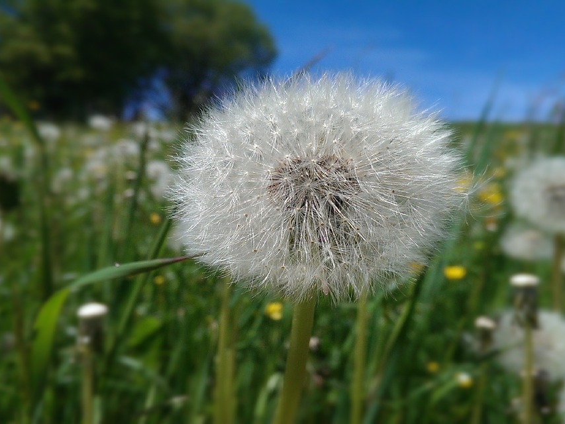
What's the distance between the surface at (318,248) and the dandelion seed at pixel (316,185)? About 1.1 centimetres.
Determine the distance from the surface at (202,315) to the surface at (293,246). Straight line: 2.9 centimetres.
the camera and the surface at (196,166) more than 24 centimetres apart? no
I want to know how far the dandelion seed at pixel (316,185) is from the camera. It's 11.5 centimetres away.
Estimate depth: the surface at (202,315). About 12.9 centimetres from the camera.
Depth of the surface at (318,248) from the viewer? That's 11.1 centimetres.
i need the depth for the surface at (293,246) Around 11.1 centimetres.
